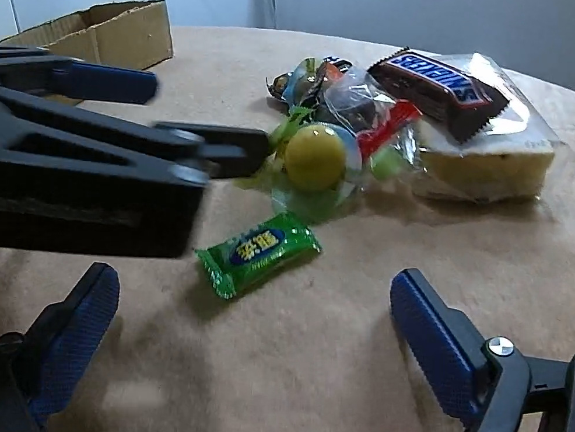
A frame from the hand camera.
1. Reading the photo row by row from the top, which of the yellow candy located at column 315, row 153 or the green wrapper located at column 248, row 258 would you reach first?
the yellow candy
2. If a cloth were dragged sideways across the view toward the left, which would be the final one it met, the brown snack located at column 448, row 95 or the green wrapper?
the green wrapper
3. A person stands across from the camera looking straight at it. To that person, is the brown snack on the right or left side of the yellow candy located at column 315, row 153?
left
